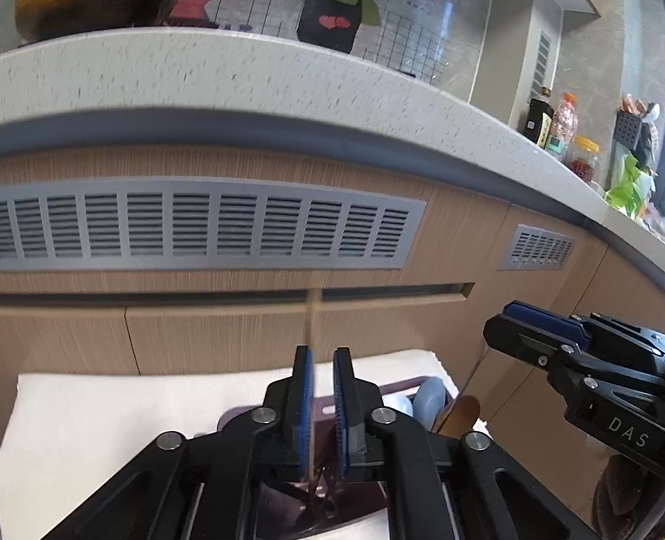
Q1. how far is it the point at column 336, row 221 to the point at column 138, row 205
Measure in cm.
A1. around 17.0 cm

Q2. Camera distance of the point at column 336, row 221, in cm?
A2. around 27.3 cm

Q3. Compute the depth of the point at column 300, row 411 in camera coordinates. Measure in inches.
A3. around 3.1 in

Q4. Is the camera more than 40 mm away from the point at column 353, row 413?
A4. yep

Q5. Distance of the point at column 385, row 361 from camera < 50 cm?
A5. yep

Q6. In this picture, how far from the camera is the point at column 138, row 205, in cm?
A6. around 19.6 cm

